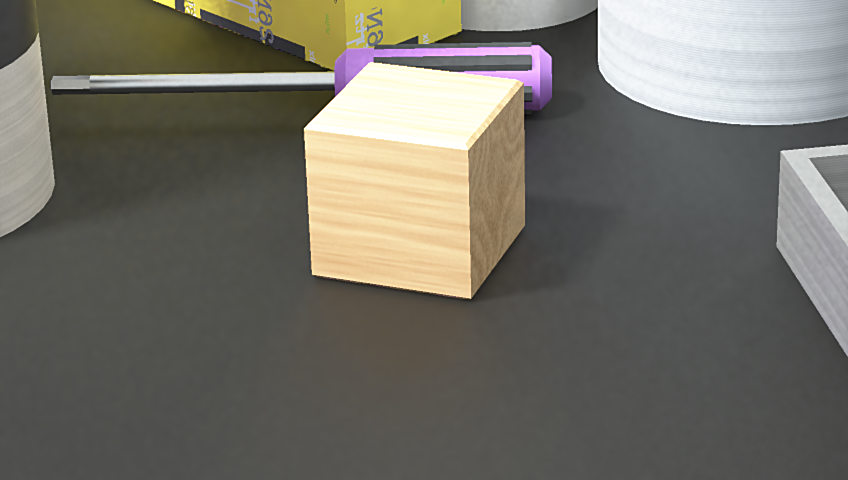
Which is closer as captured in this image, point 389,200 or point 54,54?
point 389,200

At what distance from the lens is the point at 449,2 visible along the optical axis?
0.660 m

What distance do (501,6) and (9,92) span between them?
16.3 cm

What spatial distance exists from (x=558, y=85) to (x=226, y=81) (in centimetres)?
8.7

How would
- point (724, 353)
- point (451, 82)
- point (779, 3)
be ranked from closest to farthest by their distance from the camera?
point (724, 353)
point (451, 82)
point (779, 3)

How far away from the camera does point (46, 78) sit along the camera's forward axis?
0.647m

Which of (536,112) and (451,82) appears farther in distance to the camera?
(536,112)

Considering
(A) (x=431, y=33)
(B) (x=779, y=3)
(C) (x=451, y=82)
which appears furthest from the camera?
(A) (x=431, y=33)

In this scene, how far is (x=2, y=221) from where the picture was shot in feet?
1.846

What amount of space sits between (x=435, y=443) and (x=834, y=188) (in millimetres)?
120

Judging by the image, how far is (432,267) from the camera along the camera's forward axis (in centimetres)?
52.8

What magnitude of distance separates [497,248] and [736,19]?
9.9cm

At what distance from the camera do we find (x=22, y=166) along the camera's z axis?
22.22 inches

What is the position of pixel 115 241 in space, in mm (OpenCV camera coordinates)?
(-71, 0, 560)

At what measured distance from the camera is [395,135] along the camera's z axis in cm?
51.8

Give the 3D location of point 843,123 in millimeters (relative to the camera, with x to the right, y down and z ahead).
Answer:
(105, -29, 608)

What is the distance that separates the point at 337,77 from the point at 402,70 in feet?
0.214

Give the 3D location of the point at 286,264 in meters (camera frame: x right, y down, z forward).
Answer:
(-0.031, 0.006, 0.547)

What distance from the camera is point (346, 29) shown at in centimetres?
63.6

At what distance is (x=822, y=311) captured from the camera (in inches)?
20.39

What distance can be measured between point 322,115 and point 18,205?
84 mm

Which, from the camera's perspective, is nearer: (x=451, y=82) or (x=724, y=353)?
(x=724, y=353)

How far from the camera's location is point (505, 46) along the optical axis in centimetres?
61.4
